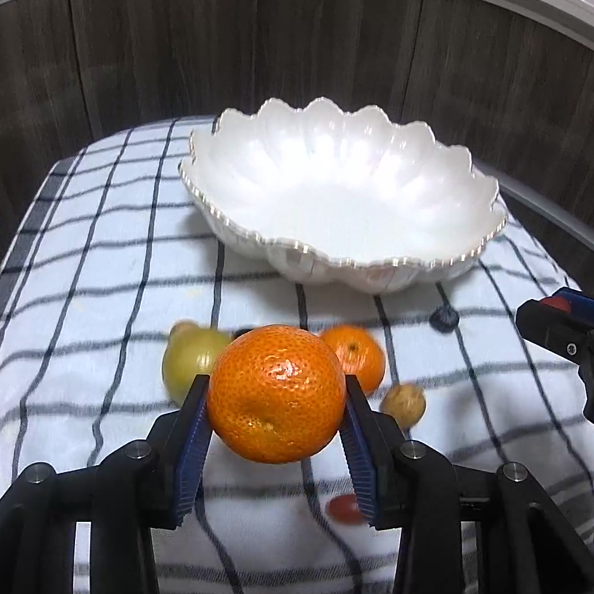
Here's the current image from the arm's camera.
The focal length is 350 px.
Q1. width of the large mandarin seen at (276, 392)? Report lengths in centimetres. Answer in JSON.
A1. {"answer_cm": 4.0}

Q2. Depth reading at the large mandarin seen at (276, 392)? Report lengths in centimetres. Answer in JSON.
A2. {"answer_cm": 9.4}

